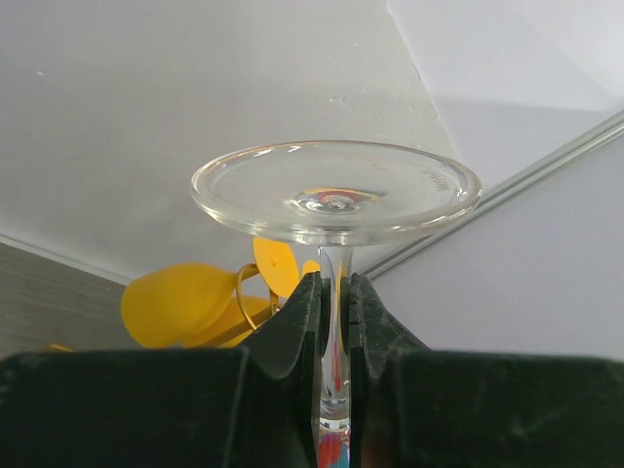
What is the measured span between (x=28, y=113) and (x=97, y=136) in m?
0.072

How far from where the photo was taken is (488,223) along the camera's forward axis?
0.886m

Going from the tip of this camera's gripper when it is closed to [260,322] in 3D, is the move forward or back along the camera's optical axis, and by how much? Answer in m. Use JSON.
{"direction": "forward", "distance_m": 0.231}

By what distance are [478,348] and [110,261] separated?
67.9cm

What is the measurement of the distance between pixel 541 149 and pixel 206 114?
68.2 cm

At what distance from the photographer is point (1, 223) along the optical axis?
0.593 metres

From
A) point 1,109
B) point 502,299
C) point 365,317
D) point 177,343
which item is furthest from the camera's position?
point 502,299

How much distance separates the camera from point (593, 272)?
0.740 m

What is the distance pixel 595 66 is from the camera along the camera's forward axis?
0.700m

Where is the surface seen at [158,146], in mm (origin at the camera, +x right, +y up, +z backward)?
(-203, 116, -574)

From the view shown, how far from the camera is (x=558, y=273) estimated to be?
0.771m

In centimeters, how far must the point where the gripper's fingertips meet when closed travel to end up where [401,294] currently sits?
80.3

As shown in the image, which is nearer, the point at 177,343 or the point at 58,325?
the point at 177,343

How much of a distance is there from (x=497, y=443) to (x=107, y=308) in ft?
2.387

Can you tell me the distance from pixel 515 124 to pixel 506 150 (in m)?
0.068

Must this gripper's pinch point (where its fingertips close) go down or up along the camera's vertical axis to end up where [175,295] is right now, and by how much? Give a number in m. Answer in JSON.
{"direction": "down", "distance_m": 0.043}

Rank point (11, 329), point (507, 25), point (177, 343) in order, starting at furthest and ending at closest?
1. point (507, 25)
2. point (11, 329)
3. point (177, 343)

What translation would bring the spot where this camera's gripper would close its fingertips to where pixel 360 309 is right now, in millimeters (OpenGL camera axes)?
(6, -1, 40)

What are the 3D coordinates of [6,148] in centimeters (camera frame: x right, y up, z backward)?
(-35.8, 10.0, -51.6)

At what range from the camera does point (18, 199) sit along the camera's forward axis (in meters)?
0.574

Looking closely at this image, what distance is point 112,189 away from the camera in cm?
60.8

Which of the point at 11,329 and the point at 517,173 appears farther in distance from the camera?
the point at 517,173

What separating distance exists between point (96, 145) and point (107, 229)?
162 millimetres

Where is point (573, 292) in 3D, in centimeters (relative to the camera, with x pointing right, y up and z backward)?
(48.5, -10.9, -74.3)

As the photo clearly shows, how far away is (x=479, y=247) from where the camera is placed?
87.5 cm

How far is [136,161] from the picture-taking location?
582 millimetres

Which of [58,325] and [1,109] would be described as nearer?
[1,109]
